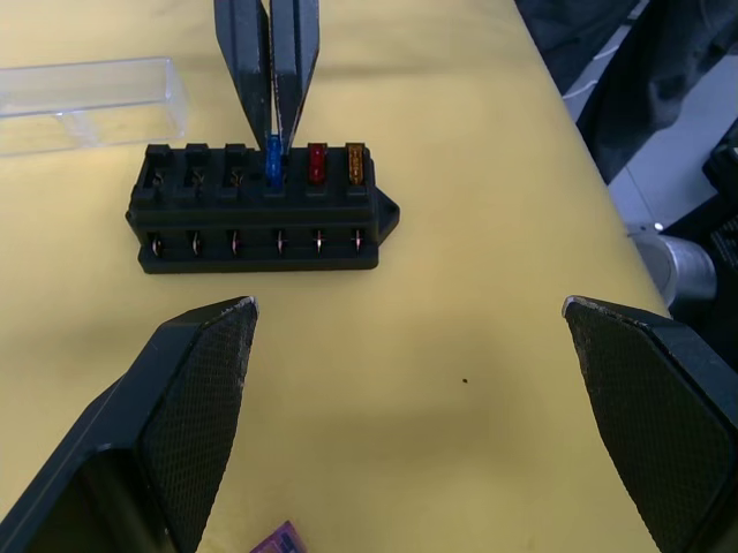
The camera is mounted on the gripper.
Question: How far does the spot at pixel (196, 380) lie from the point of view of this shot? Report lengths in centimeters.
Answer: 7.0 centimetres.

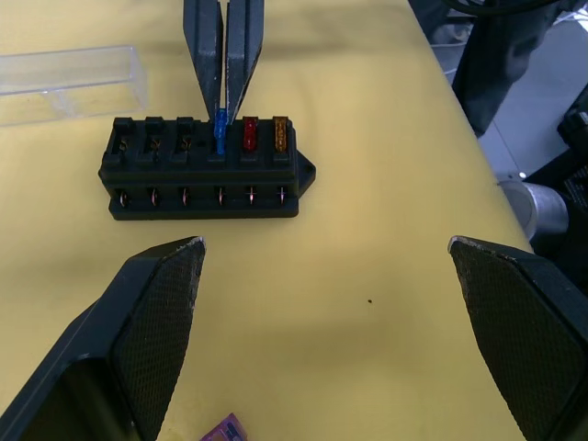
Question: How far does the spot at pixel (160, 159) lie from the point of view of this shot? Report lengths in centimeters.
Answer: 16.7 centimetres.

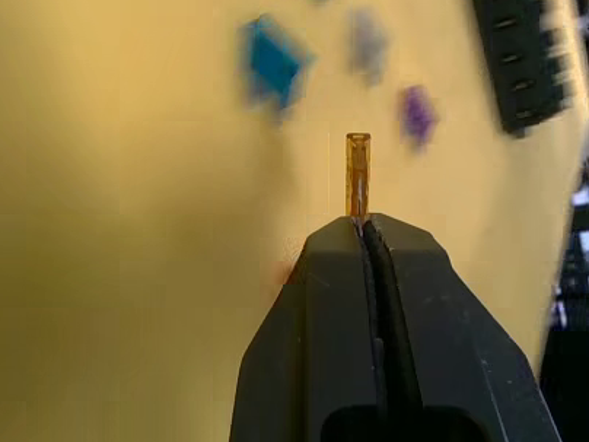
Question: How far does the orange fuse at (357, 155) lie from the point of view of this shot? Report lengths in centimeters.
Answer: 11.3 centimetres.

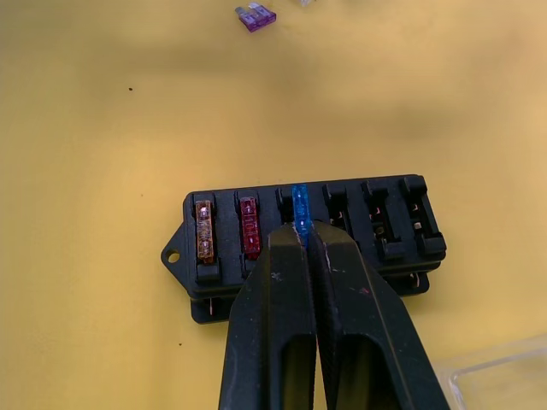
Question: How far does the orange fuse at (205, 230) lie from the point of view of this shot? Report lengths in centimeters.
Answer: 11.3 centimetres.

